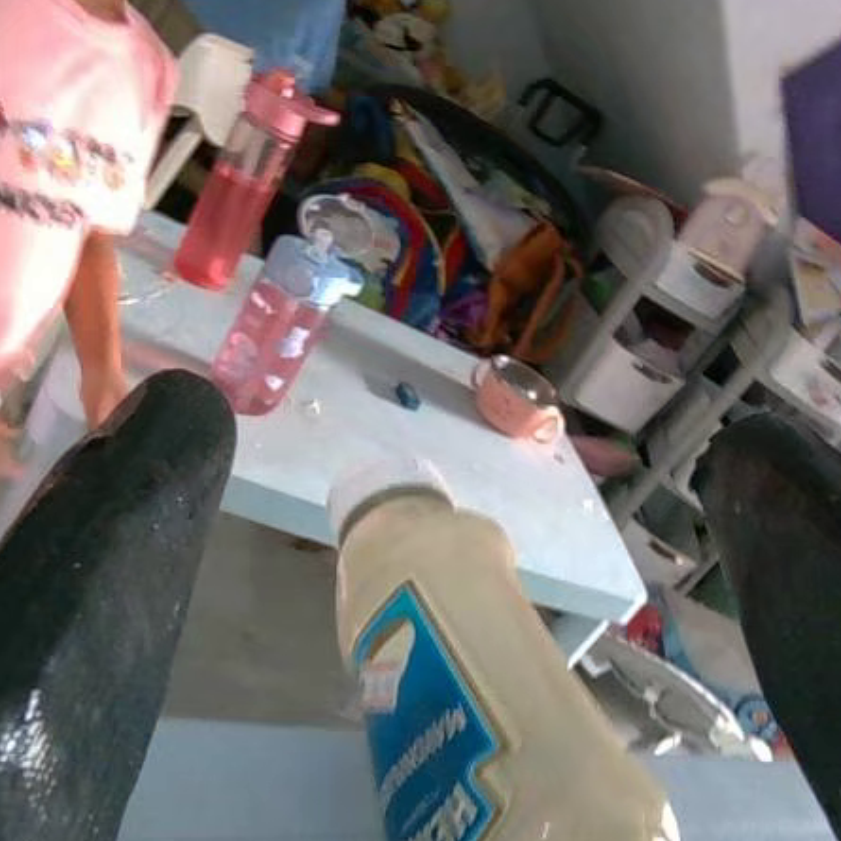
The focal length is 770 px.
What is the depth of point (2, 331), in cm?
69.1
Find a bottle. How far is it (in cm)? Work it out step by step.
Location: (250, 169)
Endpoints: (180, 273), (299, 93)
Size in pixels = sqrt((299 - 180)^2 + (273 - 93)^2) = 216 px
True size: about 25.5 cm
Depth = focal length * true size / size in pixels = 770 * 25.5 / 216 = 90.9 cm
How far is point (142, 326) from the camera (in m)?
0.808
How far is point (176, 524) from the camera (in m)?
0.079
